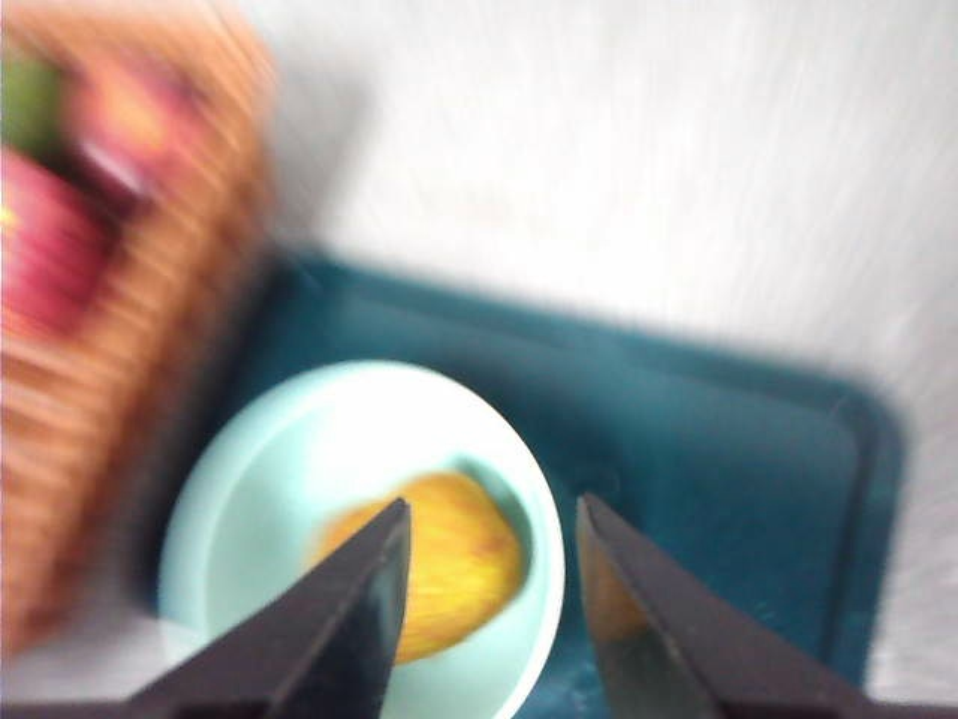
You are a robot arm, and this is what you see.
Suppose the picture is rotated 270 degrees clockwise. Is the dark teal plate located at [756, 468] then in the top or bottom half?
top

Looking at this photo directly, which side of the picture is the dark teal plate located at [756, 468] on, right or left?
right

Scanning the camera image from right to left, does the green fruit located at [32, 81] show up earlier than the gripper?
no

